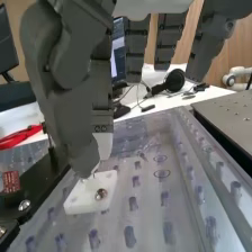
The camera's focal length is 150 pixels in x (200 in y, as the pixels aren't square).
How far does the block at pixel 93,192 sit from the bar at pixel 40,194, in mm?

63 millimeters.

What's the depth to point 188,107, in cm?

60.7 centimeters.

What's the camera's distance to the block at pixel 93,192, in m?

0.133 meters.

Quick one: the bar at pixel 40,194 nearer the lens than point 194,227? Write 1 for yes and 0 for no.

0

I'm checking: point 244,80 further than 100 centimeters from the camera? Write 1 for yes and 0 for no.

1

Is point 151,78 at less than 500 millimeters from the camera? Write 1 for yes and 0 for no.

0

